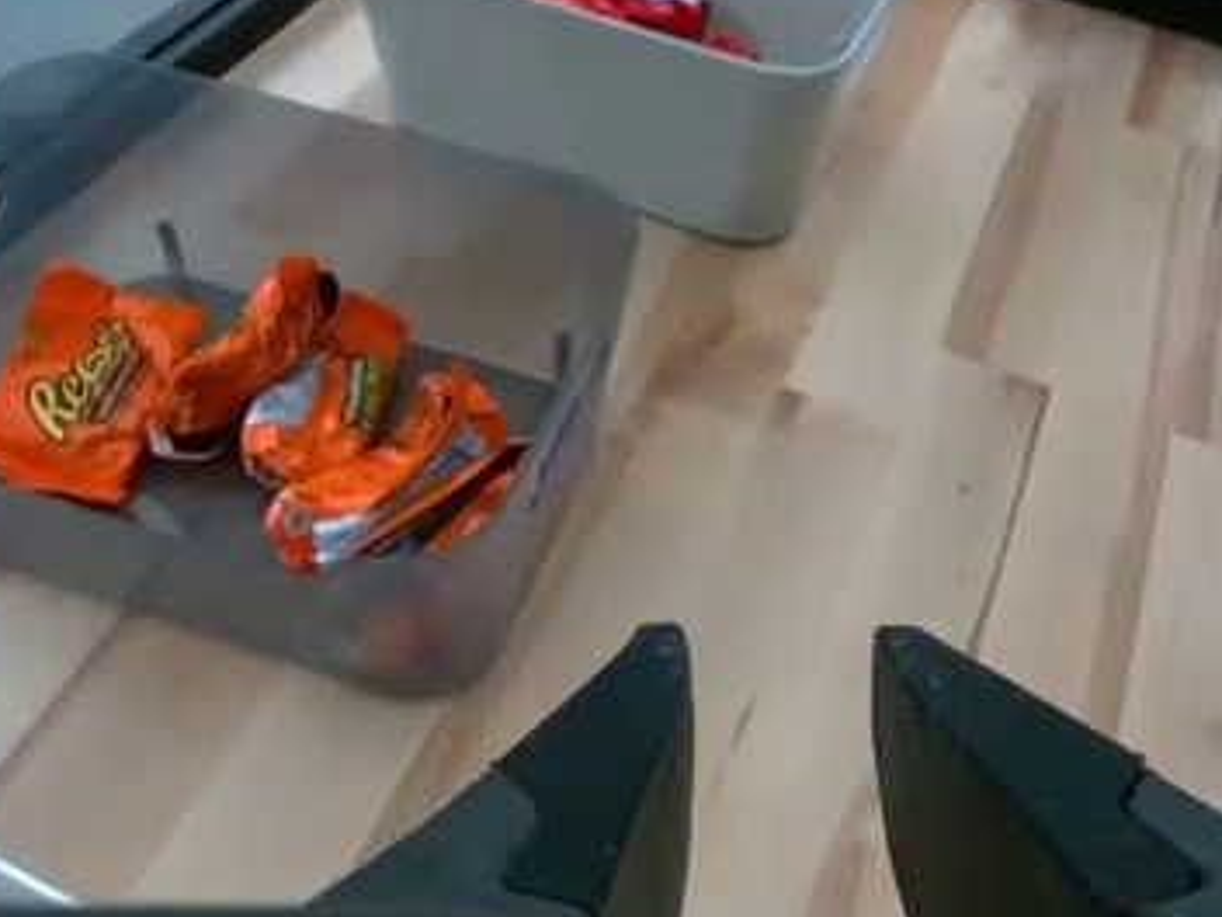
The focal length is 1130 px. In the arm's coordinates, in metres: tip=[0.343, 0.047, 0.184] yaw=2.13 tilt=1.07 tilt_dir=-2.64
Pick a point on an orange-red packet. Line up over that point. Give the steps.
Orange-red packet: pixel (251, 356)
Going straight down, the gripper lands: below the picture
Error right in the picture ~ -0.124 m
Error up in the picture ~ 0.188 m
Picture right, in the arm's axes = (cos(yaw), sin(yaw)) = (cos(2.13), sin(2.13)) = (-0.531, 0.848)
Picture up, in the arm's axes = (-sin(yaw), cos(yaw)) = (-0.848, -0.531)
Move = error right * picture right + error up * picture up = -0.124 * (-0.531, 0.848) + 0.188 * (-0.848, -0.531) = (-0.094, -0.205) m
Goal = tip + move = (0.343, 0.047) + (-0.094, -0.205) = (0.249, -0.158) m
Distance to move = sqrt((-0.094)**2 + (-0.205)**2) = 0.226 m
Lined up to begin with (within 0.02 m)? 0.226 >= 0.02, so no
